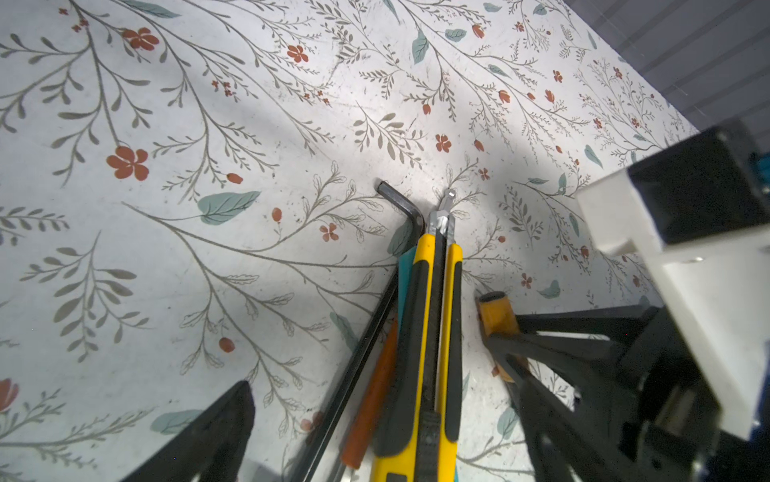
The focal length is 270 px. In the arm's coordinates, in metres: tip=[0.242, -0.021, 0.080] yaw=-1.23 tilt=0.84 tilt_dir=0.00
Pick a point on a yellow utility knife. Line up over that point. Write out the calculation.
Yellow utility knife: pixel (418, 430)
Spot straight below the gripper: (339, 372)
Gap right in the image: about 0.028 m
Gap up in the image: about -0.020 m
Image right, in the arm's axes = (cos(yaw), sin(yaw)) = (cos(-1.23), sin(-1.23)) = (0.334, -0.942)
Image up, in the arm's axes = (-sin(yaw), cos(yaw)) = (0.942, 0.334)
Move = gap right * image right + gap up * image up = 0.028 * (0.334, -0.942) + (-0.020) * (0.942, 0.334) = (-0.009, -0.033) m
Goal = tip + move = (0.242, -0.021) + (-0.009, -0.033) = (0.233, -0.054) m
Distance to move = sqrt((-0.009)^2 + (-0.033)^2) = 0.034 m
Lined up before the move (within 0.02 m)? 0.034 >= 0.02, so no
